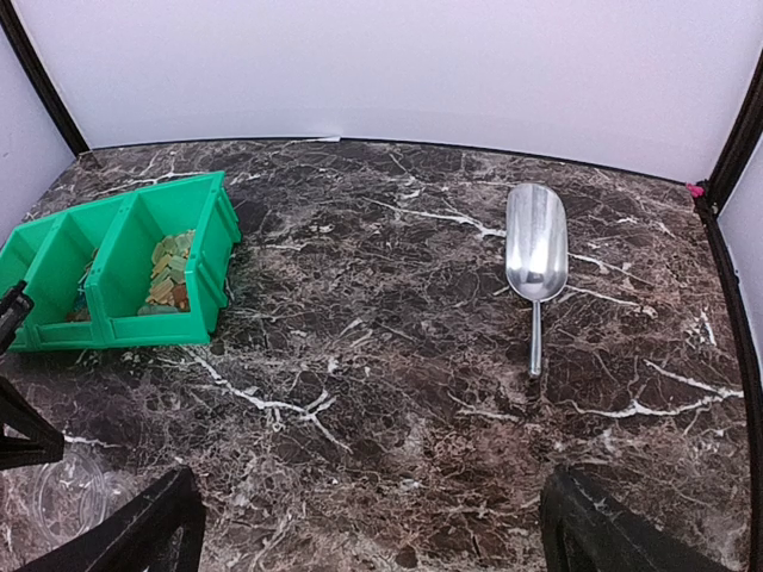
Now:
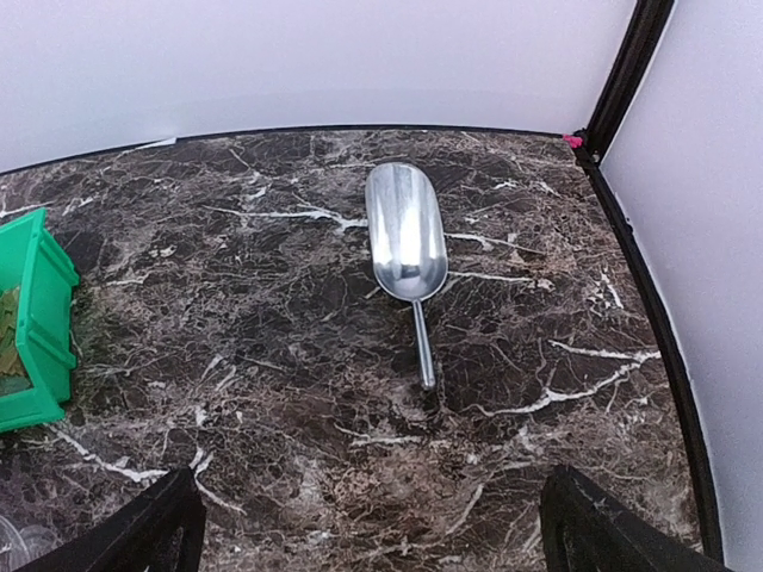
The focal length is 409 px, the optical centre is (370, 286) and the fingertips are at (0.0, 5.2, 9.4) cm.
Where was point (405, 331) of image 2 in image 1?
[523, 328]
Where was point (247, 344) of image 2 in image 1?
[385, 314]
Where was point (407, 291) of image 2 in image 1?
[530, 293]
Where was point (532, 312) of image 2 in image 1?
[633, 333]
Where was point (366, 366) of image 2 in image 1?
[484, 350]
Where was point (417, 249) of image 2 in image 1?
[544, 260]
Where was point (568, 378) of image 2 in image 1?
[655, 396]
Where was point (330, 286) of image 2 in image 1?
[465, 280]
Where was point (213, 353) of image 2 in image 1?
[355, 316]
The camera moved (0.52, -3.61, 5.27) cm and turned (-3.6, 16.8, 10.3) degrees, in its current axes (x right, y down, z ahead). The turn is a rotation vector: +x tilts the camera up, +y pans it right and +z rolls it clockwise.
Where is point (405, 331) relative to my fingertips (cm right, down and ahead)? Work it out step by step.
In image 1: (523, 328)
Lens distortion: small
With the camera's turn undone = (523, 328) rotated by (3.6, -16.8, -10.3) degrees = (399, 285)
Disparity in y = 285 − 331 = -46 px
Pixels from centre = 285 − 286 = -1 px
Depth = (focal length × move down − pixels from centre × move ahead) / disparity = (409 × (-3.61) − (-1) × 5.27) / (-46) = (-1476.49 − (-5.27)) / (-46) = -1471.22 / (-46) = 32.0 cm
Right of the camera = (x − centre x) × depth / focal length = (405 − 370) × 32.0 / 409 = 2.7 cm
Down from the camera = (y − centre y) × depth / focal length = (331 − 286) × 32.0 / 409 = 3.5 cm
Offset = (right, down, depth) − fingertips = (2.7, 3.5, 32.0) − (0.0, 5.2, 9.4) = (2.7, -1.7, 22.6) cm
Between the fingers? no
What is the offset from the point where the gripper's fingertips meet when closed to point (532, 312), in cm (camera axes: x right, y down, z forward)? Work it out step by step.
In image 1: (633, 333)
Lens distortion: too large to triangulate
Depth ≈ 32.5 cm
Right of the camera ≈ 13.6 cm
Down from the camera ≈ 2.2 cm
Offset = (right, down, depth) − fingertips = (13.6, 2.2, 32.5) − (0.0, 5.2, 9.4) = (13.6, -3.0, 23.1) cm
Between the fingers? no
